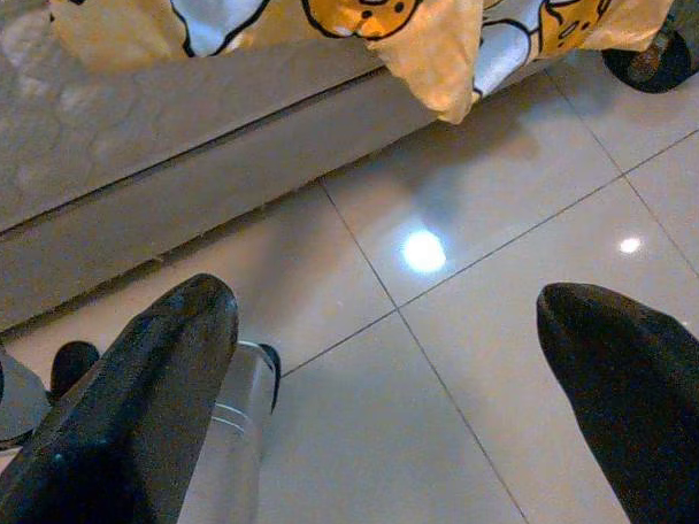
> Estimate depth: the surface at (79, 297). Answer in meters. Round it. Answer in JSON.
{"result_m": 0.67}
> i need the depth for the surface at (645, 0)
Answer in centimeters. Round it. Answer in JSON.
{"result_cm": 60}
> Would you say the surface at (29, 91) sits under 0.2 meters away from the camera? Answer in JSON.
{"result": false}
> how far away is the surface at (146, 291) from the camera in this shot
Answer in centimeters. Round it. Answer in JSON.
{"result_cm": 67}
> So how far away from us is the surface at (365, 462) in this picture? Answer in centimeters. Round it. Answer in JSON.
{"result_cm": 66}
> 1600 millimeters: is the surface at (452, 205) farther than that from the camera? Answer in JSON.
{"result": false}
